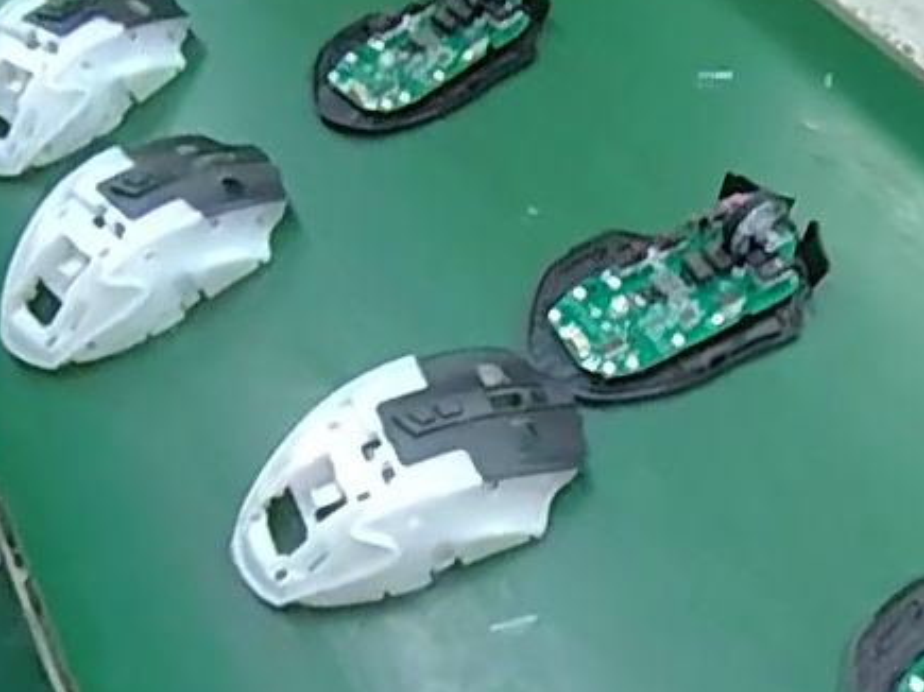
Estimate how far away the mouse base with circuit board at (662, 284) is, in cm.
43.9
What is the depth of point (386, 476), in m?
0.364
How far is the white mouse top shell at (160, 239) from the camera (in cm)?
45.7
